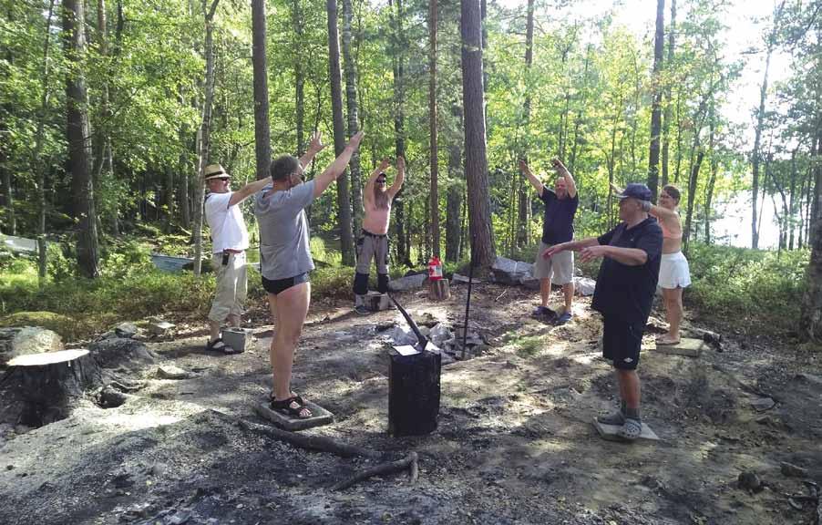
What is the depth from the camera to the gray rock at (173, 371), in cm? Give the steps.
Edge pixels: (156, 371), (190, 374)
Actual size across the view ≈ 37.7 cm
Size in pixels = √((190 − 156)² + (374 − 371)²) = 34 px
Focal length ≈ 500 px
Depth = focal length × actual size ÷ size in pixels = 500 × 37.7 ÷ 34 = 554.4 cm
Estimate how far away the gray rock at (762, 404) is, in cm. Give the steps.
Edge pixels: (752, 406), (774, 401)
Actual size across the view ≈ 24.4 cm
Size in pixels = √((774 − 752)² + (406 − 401)²) = 23 px
Depth = focal length × actual size ÷ size in pixels = 500 × 24.4 ÷ 23 = 530.4 cm
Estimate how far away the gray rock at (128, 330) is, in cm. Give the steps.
Edge pixels: (113, 330), (139, 330)
Actual size across the view ≈ 36.9 cm
Size in pixels = 139 − 113 = 26 px
Depth = focal length × actual size ÷ size in pixels = 500 × 36.9 ÷ 26 = 709.6 cm
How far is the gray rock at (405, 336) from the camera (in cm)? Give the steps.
Edge pixels: (390, 336), (416, 336)
Actual size across the view ≈ 37.0 cm
Size in pixels = 416 − 390 = 26 px
Depth = focal length × actual size ÷ size in pixels = 500 × 37.0 ÷ 26 = 711.5 cm
